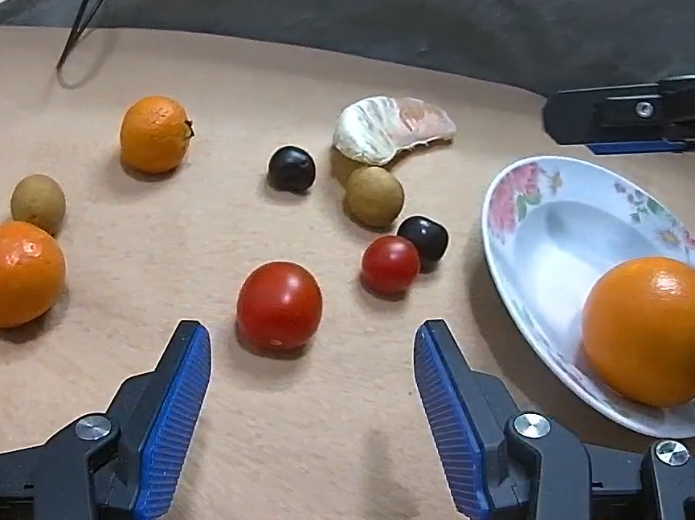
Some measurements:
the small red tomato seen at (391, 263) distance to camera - 0.203 m
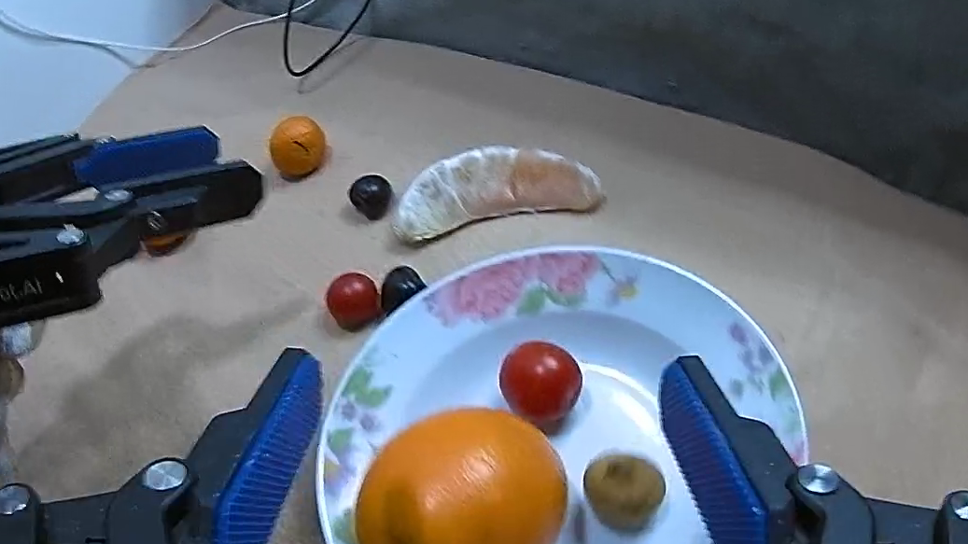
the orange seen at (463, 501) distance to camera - 0.146 m
